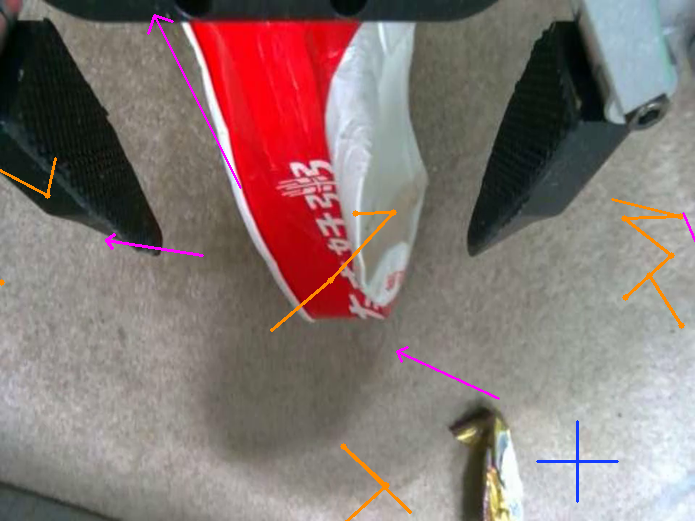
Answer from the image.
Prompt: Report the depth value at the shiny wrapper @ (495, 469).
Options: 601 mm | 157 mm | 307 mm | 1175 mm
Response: 307 mm

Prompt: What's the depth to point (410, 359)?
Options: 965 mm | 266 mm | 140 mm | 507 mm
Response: 266 mm

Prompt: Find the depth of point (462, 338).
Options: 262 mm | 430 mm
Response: 262 mm

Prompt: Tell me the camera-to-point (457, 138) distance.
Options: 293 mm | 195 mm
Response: 195 mm

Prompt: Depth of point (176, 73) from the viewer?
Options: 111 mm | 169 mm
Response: 169 mm

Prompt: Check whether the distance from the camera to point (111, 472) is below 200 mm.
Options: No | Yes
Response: No

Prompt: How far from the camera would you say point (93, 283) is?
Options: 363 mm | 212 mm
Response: 212 mm

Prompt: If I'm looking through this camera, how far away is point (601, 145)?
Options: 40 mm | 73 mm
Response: 73 mm

